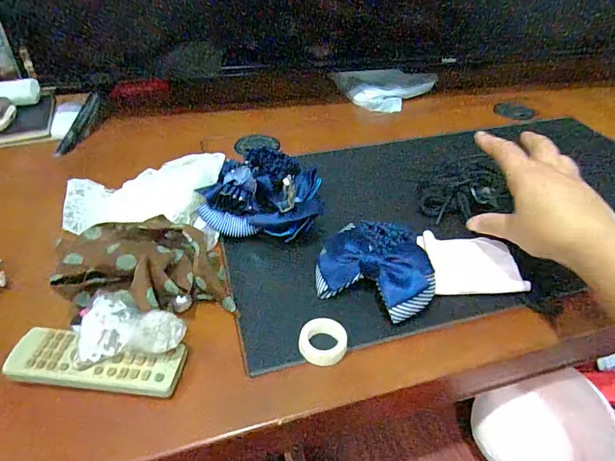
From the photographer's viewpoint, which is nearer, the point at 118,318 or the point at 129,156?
the point at 118,318

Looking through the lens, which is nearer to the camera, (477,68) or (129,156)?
(129,156)

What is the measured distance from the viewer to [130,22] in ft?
2.086

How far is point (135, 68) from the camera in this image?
0.660 metres

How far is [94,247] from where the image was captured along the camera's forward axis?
37.0 centimetres

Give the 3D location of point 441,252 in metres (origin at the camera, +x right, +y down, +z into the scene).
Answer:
(0.132, 0.022, 0.415)

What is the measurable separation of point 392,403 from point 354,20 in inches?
29.35

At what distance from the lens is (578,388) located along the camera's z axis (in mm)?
411

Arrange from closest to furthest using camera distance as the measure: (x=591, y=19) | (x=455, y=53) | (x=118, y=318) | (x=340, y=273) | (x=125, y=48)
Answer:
(x=118, y=318) → (x=340, y=273) → (x=125, y=48) → (x=591, y=19) → (x=455, y=53)

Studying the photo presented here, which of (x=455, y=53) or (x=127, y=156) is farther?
(x=455, y=53)

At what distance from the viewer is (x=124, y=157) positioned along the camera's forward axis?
659 millimetres

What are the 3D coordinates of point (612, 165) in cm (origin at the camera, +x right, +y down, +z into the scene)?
(44.8, -9.5, 61.4)

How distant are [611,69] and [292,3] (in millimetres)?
627

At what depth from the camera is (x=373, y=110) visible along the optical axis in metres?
0.687

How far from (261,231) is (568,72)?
2.573 feet

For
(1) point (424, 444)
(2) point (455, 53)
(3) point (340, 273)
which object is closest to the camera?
(3) point (340, 273)

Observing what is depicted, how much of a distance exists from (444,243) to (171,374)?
0.921 ft

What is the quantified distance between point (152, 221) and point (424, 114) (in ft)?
1.566

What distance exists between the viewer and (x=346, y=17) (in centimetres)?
85.7

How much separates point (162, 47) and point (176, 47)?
25mm

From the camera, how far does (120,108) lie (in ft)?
2.158

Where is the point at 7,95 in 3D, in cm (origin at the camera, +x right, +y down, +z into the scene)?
(-45.3, -20.4, 64.6)

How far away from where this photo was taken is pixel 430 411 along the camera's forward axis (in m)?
0.451
